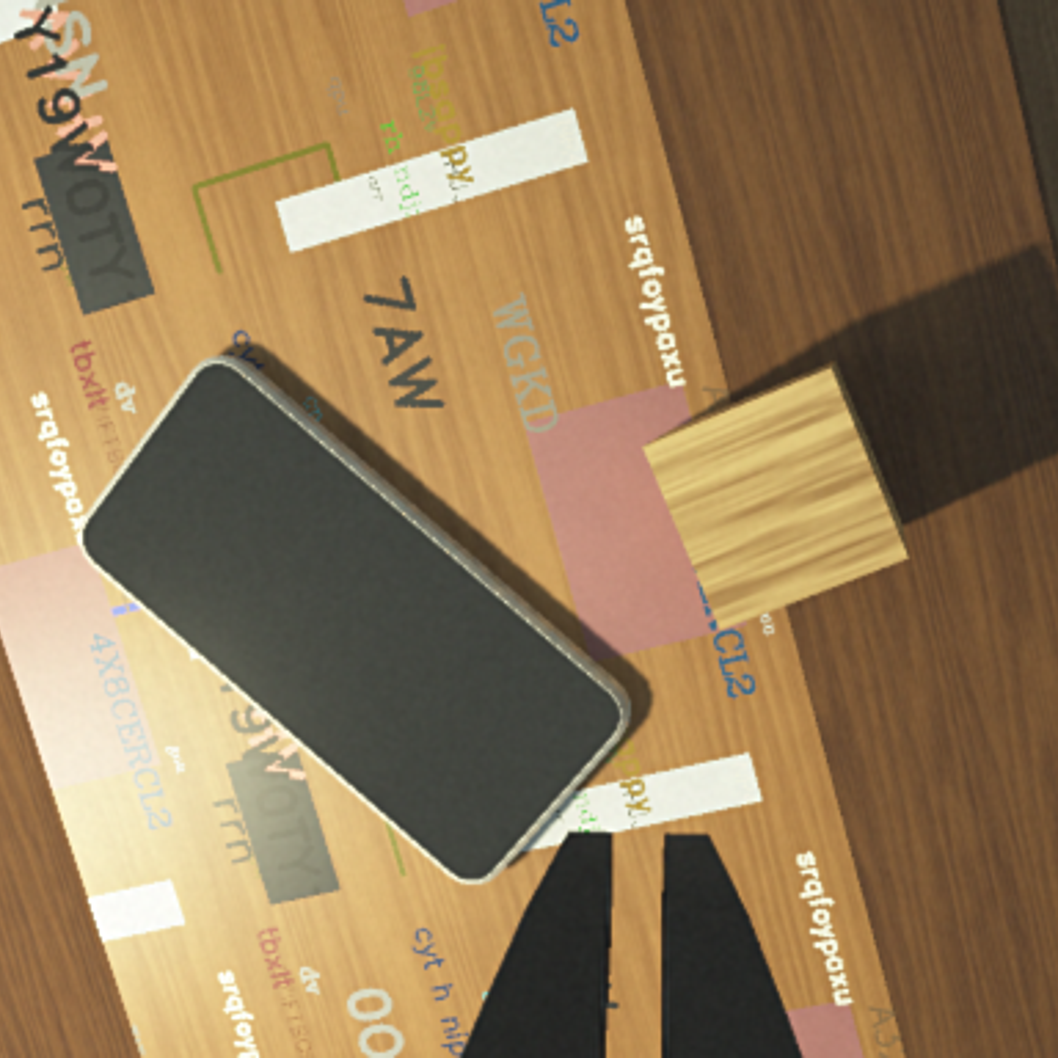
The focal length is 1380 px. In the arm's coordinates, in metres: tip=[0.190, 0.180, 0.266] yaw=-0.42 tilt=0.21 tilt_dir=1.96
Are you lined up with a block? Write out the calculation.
Block: at (778, 497)
Where the gripper would land: (784, 512)
Error right in the picture: about -0.002 m
Error up in the picture: about 0.004 m
Picture right, in the arm's axes = (cos(yaw), sin(yaw)) = (cos(-0.42), sin(-0.42)) = (0.913, -0.408)
Picture up, in the arm's axes = (-sin(yaw), cos(yaw)) = (0.408, 0.913)
Move = error right * picture right + error up * picture up = -0.002 * (0.913, -0.408) + 0.004 * (0.408, 0.913) = (0.000, 0.004) m
New position = tip + move = (0.190, 0.180) + (0.000, 0.004) = (0.190, 0.184) m
Length of the move = sqrt(0.000^2 + 0.004^2) = 0.004 m
Lined up (within 0.02 m)? 0.004 < 0.02, so yes
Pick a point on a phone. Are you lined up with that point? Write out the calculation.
Phone: at (351, 621)
Where the gripper would land: (784, 512)
Error right in the picture: about -0.123 m
Error up in the picture: about -0.042 m
Picture right, in the arm's axes = (cos(yaw), sin(yaw)) = (cos(-0.42), sin(-0.42)) = (0.913, -0.408)
Picture up, in the arm's axes = (-sin(yaw), cos(yaw)) = (0.408, 0.913)
Move = error right * picture right + error up * picture up = -0.123 * (0.913, -0.408) + (-0.042) * (0.408, 0.913) = (-0.129, 0.012) m
New position = tip + move = (0.190, 0.180) + (-0.129, 0.012) = (0.061, 0.192) m
Length of the move = sqrt((-0.129)^2 + 0.012^2) = 0.130 m
Lined up (within 0.02 m)? 0.130 >= 0.02, so no
